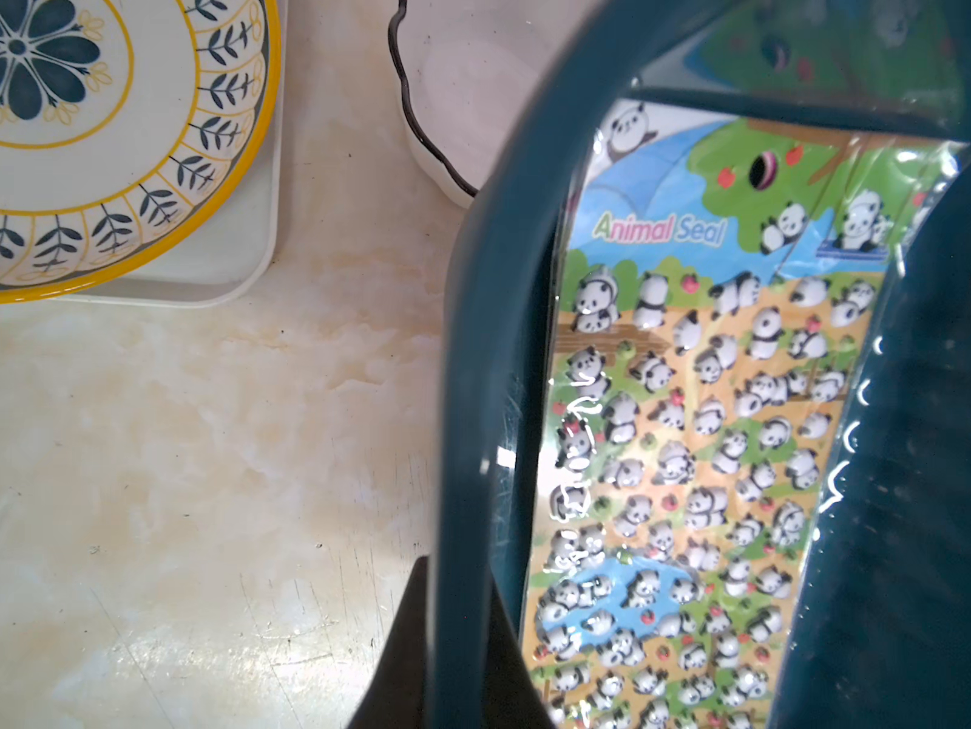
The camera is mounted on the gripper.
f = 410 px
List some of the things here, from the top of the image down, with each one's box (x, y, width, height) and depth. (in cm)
1. white rectangular tray: [63, 0, 227, 307], 18.7 cm
2. panda sticker sheet: [523, 100, 444, 629], 9.6 cm

